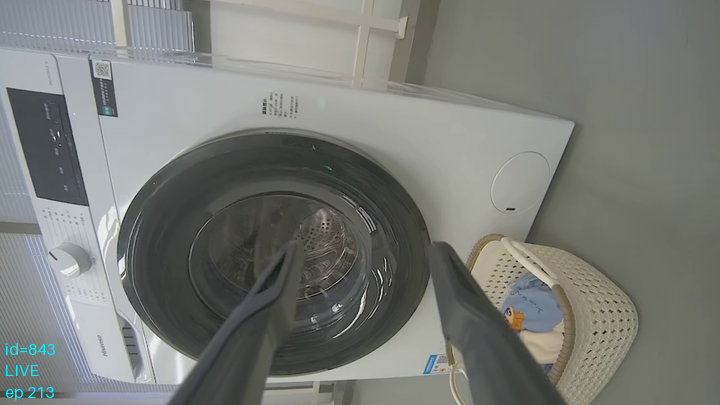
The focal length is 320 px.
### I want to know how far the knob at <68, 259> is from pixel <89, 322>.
0.133 m

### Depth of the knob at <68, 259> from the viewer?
0.455 m

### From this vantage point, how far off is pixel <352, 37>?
1.159 m

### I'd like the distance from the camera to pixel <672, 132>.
0.365 m

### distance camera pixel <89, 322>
0.516 m

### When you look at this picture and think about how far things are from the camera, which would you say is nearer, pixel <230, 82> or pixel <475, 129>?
pixel <230, 82>

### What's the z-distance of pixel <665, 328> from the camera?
0.363 m

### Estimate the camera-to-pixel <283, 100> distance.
0.405 m

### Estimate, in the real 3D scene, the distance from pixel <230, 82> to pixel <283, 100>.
0.066 m

